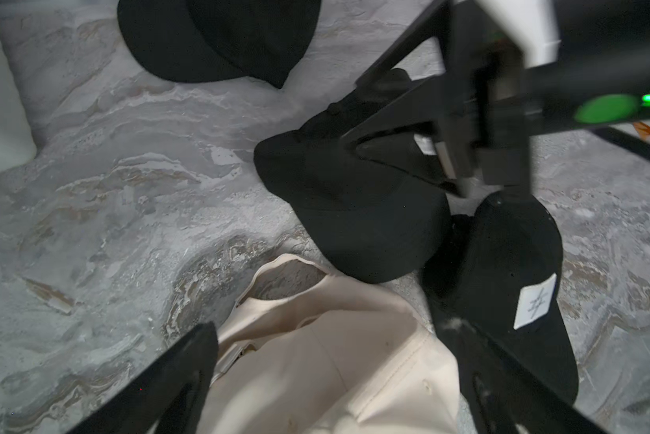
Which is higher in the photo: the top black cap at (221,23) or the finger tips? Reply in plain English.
In the photo, the top black cap at (221,23) appears higher than the finger tips.

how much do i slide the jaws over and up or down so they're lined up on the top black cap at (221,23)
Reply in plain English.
Translate 12.8 cm left and 11.0 cm up.

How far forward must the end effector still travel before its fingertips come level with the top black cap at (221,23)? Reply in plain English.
Approximately 27.8 cm.

